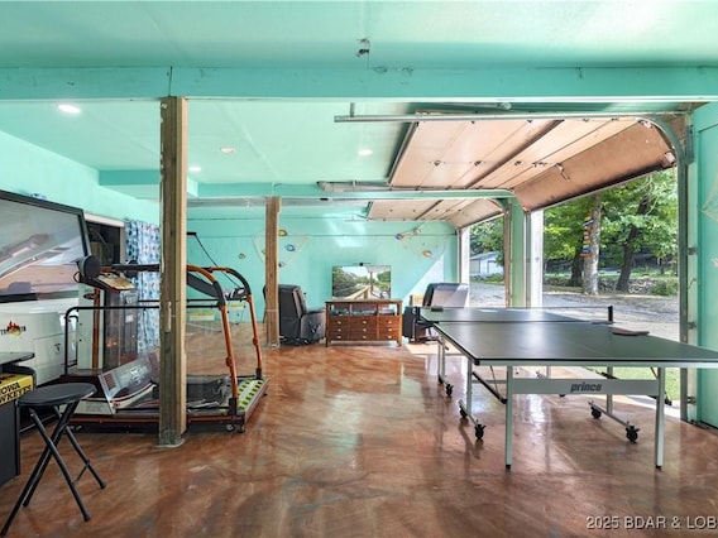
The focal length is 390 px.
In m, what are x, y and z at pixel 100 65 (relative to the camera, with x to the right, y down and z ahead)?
(-1.92, -1.52, 2.89)

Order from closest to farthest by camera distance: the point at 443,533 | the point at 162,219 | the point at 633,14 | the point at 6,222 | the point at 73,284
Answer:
1. the point at 443,533
2. the point at 633,14
3. the point at 162,219
4. the point at 6,222
5. the point at 73,284

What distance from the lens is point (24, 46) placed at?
264cm

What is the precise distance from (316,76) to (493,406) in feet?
10.9

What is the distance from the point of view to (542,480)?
2378mm

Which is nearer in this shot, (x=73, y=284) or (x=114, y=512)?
(x=114, y=512)

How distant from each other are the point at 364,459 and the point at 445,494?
63cm

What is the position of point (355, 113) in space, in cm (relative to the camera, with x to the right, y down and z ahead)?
(-3, -147, 364)

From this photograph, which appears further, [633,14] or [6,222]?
[6,222]

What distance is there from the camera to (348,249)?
10.00 meters

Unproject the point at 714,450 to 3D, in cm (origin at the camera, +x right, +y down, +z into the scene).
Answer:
(258, 131, 276)

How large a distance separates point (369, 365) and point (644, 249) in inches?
183

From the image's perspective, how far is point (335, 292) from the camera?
9.92m

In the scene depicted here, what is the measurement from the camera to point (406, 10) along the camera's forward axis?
2252 mm

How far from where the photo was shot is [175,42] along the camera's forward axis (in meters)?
2.60

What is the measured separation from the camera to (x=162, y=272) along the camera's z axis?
2933 mm

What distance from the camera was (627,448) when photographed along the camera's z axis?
2.82m

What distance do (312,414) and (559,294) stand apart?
16.1ft

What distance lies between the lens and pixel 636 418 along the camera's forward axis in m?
3.41

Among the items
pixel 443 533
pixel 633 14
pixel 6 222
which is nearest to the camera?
pixel 443 533

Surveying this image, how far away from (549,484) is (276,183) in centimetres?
587

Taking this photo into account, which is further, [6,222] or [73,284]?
[73,284]

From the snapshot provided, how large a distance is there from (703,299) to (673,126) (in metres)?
1.52
